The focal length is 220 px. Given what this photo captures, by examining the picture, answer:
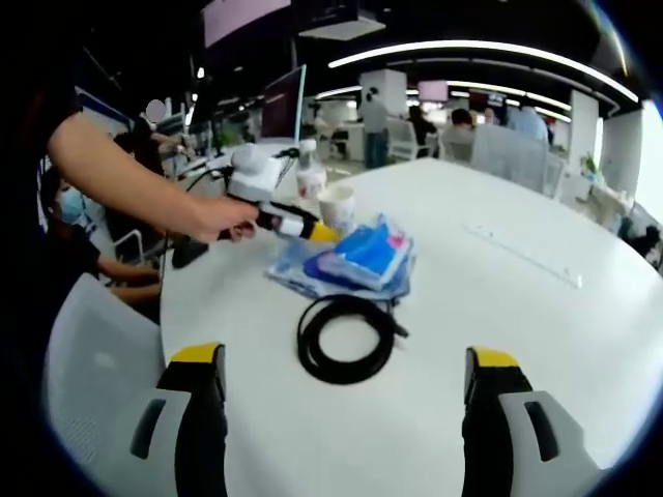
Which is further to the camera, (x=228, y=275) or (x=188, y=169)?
(x=188, y=169)

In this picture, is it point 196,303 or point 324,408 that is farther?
point 196,303

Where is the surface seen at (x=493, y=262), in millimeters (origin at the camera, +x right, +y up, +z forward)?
(264, -19, 314)

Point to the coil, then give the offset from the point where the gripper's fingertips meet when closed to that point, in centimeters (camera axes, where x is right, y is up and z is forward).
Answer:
[347,339], offset (-0.4, -4.4, 10.6)

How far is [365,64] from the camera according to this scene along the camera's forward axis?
3.733m

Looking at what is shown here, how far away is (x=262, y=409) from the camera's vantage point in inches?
6.52

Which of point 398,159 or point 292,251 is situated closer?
point 292,251

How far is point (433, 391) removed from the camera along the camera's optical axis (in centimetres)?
17.0

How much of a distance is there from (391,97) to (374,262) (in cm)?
522.4

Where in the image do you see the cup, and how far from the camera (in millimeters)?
[337,207], 363 millimeters

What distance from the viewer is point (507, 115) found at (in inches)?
75.90

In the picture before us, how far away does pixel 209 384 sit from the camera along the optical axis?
6.4 cm

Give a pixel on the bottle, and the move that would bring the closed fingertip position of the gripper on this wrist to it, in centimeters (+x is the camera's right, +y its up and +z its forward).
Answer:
(311,175), offset (-6.8, 19.9, 26.9)

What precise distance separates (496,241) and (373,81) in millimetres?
5197

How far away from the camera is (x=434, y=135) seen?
2.540m

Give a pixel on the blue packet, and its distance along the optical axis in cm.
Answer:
(363, 254), 28.9 cm

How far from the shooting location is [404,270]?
0.945 ft

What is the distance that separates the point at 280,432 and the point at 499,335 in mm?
266

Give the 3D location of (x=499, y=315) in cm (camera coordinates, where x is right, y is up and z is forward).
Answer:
(21.1, -8.5, 22.8)

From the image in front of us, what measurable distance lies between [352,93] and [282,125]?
4.919 meters

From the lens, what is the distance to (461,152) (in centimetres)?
183.2
